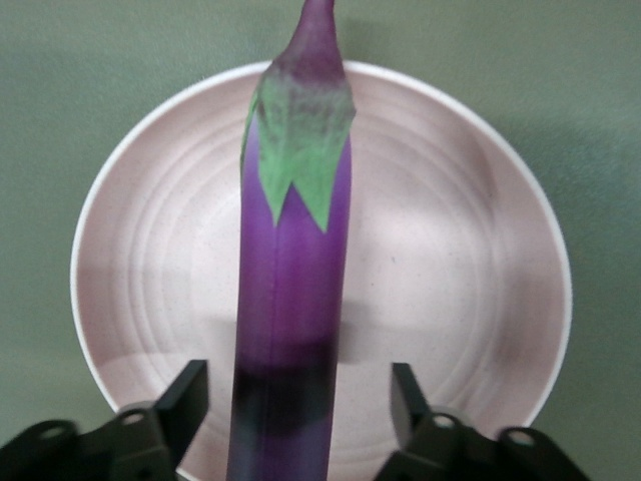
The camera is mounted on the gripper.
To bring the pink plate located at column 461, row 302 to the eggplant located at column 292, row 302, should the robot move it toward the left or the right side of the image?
left
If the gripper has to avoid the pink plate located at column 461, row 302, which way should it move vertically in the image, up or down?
down
